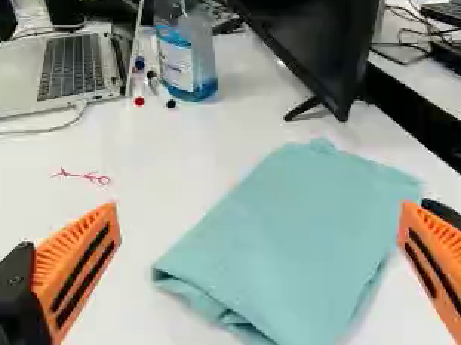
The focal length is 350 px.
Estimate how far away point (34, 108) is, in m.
0.545
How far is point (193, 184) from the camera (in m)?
0.430
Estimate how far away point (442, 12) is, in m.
0.857
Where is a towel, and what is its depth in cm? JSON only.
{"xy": [298, 239], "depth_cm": 34.4}
